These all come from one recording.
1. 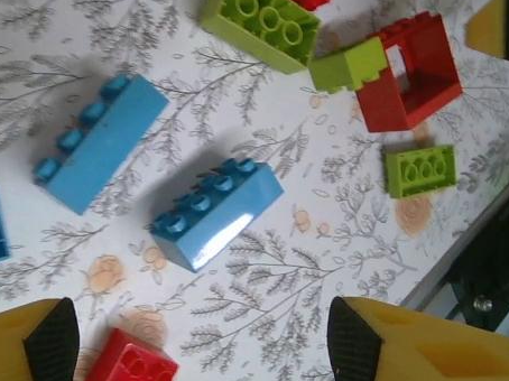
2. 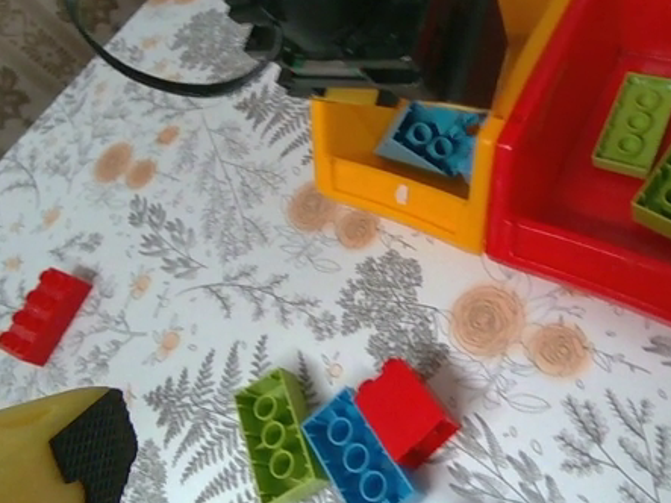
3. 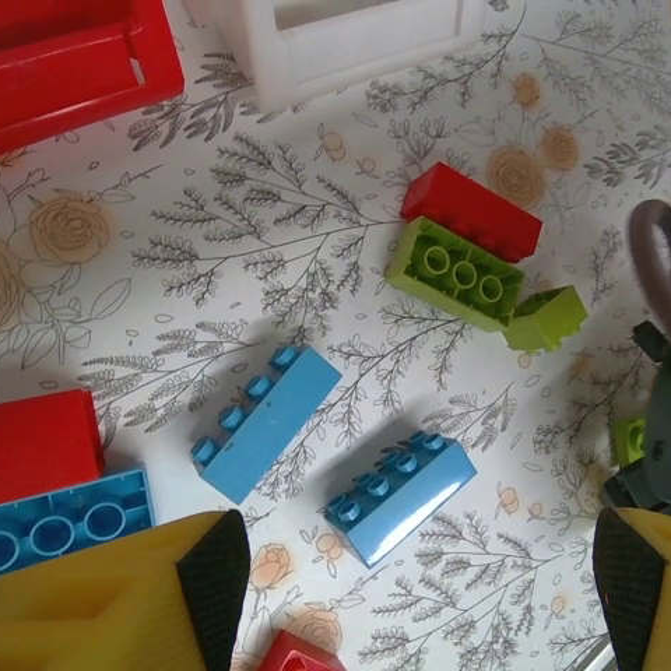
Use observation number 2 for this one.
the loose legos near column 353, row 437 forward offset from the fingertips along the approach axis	14 cm
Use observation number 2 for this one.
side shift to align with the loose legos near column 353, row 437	3 cm to the left
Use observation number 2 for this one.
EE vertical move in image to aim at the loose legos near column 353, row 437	down
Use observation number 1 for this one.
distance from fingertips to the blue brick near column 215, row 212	11 cm
